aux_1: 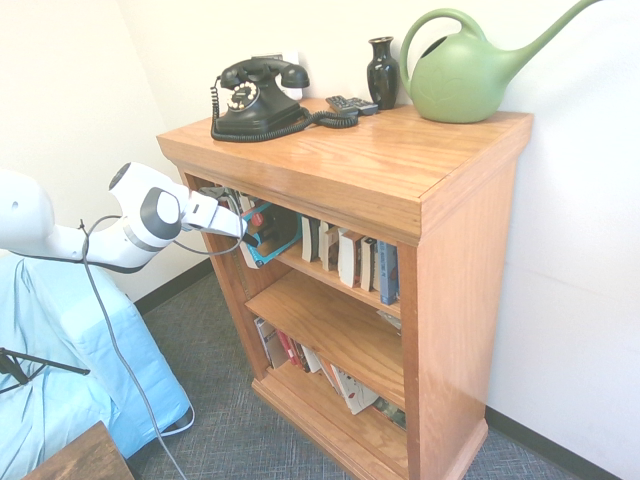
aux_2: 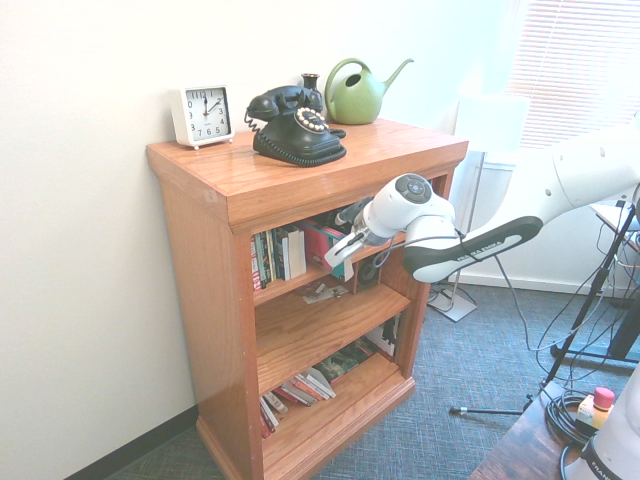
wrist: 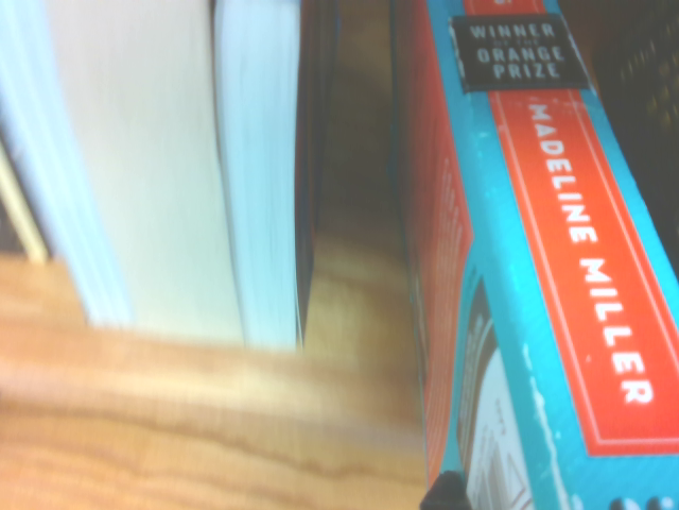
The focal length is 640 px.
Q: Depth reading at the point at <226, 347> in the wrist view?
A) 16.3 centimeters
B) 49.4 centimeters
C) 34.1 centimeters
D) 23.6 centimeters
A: D
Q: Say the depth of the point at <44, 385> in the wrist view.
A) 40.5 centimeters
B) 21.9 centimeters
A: B
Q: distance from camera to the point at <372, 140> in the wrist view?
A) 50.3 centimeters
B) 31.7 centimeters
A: B
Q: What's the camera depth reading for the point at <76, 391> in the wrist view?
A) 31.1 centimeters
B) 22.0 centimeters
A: B
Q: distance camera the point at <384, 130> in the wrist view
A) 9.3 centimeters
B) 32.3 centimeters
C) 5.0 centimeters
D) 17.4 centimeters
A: B
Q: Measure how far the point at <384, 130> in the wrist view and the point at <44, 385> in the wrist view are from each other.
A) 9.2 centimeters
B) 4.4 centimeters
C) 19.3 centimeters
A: C
